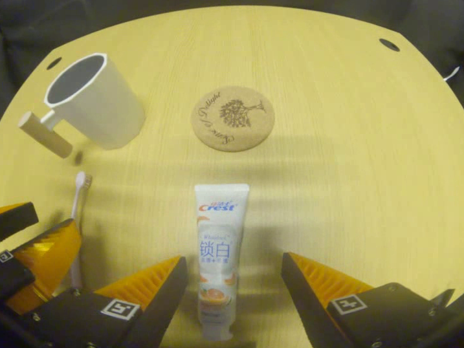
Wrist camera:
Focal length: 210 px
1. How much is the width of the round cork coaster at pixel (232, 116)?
9.5 cm.
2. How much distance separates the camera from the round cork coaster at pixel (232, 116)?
22.7 cm.
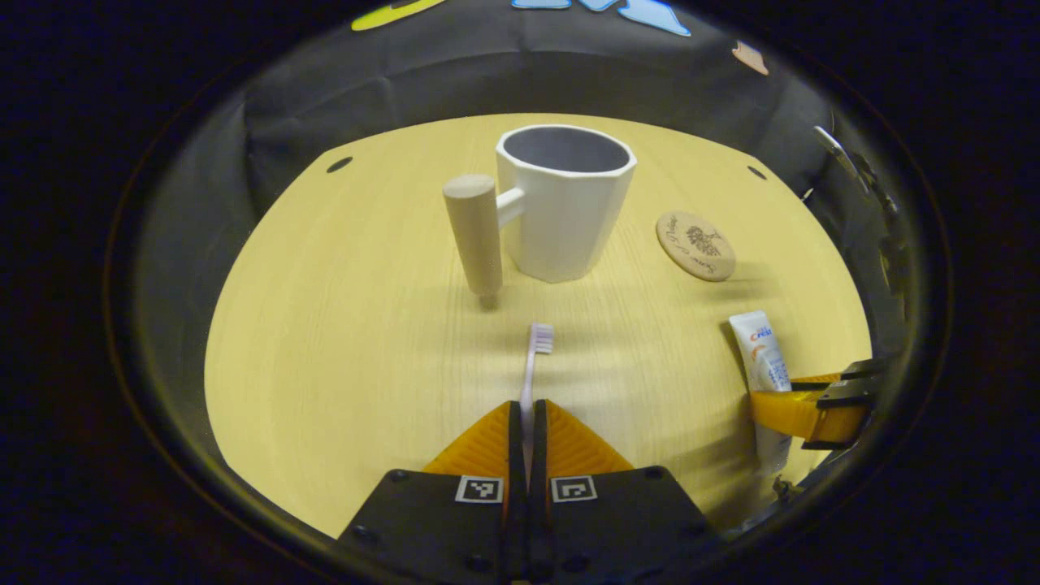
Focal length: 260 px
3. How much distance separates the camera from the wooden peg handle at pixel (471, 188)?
10.4 cm.
